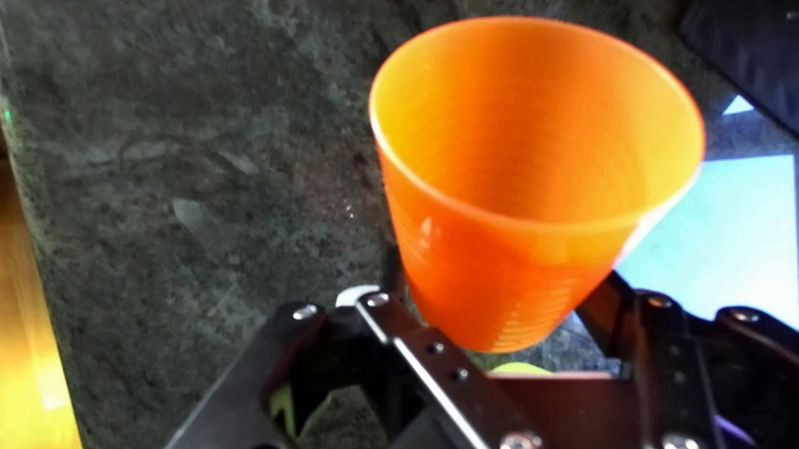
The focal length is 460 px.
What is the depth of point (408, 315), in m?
0.119
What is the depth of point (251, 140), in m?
0.226
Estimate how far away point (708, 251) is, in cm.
32.4
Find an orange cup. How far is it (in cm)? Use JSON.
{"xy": [539, 128], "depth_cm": 14.3}
